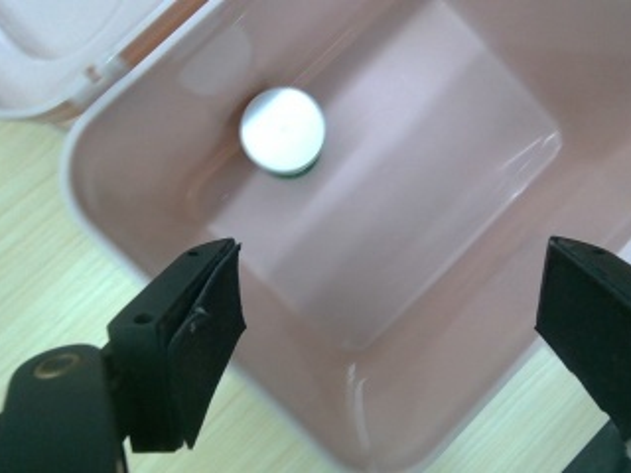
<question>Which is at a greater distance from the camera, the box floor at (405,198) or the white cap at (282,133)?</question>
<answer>The box floor is further away.</answer>
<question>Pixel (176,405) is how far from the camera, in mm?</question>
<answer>Approximately 71 millimetres.</answer>
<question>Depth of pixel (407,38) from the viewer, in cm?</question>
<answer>That's 26.0 centimetres.</answer>
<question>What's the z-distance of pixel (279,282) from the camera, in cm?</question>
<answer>26.2 centimetres.</answer>
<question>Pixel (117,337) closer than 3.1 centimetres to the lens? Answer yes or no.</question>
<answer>No</answer>
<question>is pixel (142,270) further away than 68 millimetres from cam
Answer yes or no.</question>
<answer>Yes</answer>
